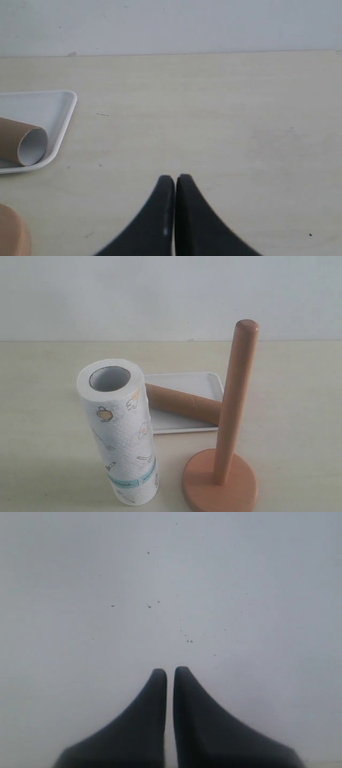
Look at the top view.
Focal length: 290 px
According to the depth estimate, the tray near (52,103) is 19.9 inches from the camera.
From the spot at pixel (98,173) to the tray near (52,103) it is 7.7 inches.
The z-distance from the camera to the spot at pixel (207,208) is 3.6 inches.
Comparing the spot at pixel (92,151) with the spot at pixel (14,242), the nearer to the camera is the spot at pixel (14,242).
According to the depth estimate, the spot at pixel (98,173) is 14.7 inches from the camera.
